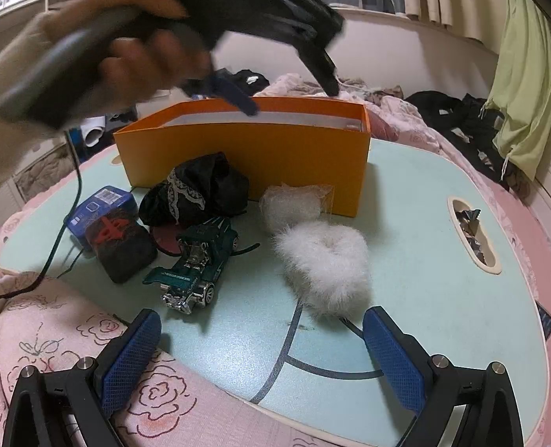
Depth to the lap table at [438, 273], please.
Answer:
13.0 cm
What is the distance between the camera and the pale puff at [293, 206]?
Answer:
16.4 cm
